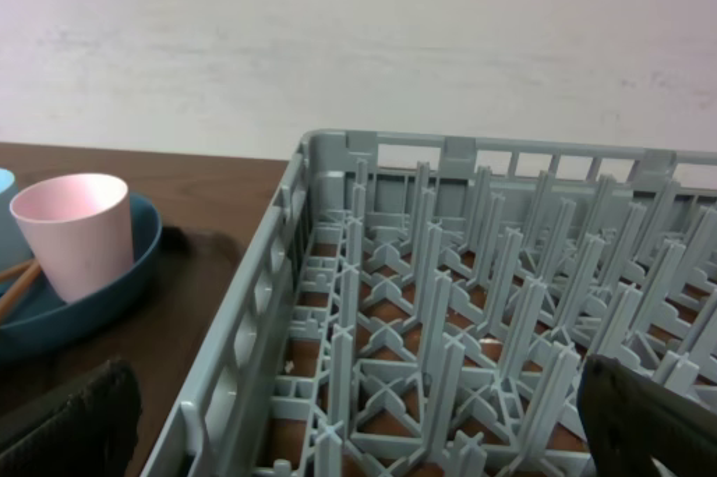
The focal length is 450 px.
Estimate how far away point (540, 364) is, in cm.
30.6
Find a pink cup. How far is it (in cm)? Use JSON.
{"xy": [91, 264], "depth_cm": 31.3}
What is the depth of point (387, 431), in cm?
26.1
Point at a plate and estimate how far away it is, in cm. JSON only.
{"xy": [43, 324], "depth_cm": 27.9}
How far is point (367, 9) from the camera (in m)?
0.51
